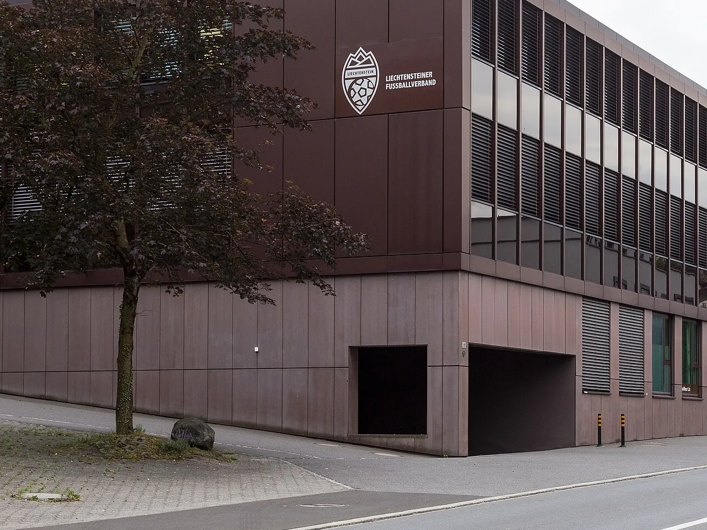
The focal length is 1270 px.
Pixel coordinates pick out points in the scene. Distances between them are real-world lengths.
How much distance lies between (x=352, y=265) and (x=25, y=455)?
10.9 m

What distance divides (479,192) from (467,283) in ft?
8.17

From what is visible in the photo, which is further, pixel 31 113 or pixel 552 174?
pixel 552 174

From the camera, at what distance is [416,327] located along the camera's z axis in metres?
30.0

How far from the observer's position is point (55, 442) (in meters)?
24.0

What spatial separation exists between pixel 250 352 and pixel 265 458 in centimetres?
723

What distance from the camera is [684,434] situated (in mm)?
42504

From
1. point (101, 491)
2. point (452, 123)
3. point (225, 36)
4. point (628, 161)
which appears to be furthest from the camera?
point (628, 161)

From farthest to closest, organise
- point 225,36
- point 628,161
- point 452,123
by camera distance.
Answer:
1. point 628,161
2. point 452,123
3. point 225,36

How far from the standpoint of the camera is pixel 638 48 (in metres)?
40.3

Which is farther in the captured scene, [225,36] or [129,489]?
[225,36]

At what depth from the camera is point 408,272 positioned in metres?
30.2

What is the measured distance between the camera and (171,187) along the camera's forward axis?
2201 cm

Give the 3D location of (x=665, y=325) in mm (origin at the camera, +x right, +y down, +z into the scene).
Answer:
(10330, 1991, 41720)

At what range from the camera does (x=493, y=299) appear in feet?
102

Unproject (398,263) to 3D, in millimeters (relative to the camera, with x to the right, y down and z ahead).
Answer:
(1081, -39, 30314)

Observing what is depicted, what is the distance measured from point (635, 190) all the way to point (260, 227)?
19.7 m

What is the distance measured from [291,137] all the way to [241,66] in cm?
868

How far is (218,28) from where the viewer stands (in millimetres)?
23524

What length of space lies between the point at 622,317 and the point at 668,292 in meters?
3.86

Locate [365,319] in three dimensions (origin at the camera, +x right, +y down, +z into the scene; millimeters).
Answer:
(295, 1318, 30672)

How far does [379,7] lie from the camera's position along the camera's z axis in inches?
1216

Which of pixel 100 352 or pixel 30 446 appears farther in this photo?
pixel 100 352
